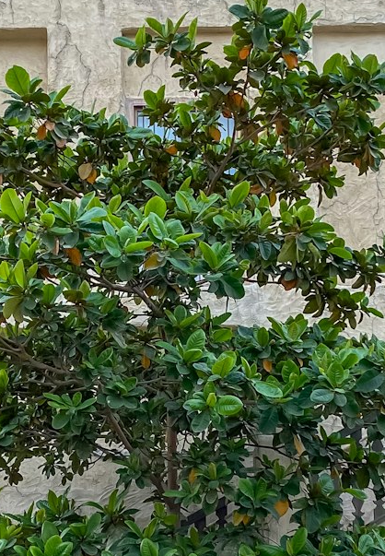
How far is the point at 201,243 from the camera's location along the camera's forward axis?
6.56 m

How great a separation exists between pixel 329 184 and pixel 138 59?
1.60 meters

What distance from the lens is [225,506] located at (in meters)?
8.42

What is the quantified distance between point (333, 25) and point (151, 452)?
5315 mm

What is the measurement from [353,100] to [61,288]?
8.84 feet

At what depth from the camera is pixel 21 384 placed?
7.20m

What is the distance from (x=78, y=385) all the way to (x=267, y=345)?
125cm

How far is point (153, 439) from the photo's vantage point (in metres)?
7.62

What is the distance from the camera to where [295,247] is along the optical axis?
733 centimetres

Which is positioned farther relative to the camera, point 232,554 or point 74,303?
point 232,554

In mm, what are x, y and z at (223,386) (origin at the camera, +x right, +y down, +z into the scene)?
(177, 622, 6582)

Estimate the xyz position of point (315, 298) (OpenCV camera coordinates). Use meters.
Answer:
(0.83, 0.14, 7.83)

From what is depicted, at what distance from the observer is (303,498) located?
7.08 metres

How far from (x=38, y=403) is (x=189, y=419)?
107cm

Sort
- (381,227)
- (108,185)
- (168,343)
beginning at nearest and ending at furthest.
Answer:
(168,343)
(108,185)
(381,227)

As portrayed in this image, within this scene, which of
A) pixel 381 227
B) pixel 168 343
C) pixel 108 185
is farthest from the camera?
pixel 381 227

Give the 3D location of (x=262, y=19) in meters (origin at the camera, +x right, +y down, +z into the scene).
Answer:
(0.48, -1.72, 8.04)

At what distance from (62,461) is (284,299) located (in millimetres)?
2926

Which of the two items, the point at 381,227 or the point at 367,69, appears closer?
the point at 367,69

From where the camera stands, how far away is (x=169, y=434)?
764 centimetres

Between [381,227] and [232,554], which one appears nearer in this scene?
[232,554]

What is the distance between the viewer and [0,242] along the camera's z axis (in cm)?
690

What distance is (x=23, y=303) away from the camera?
21.0 feet
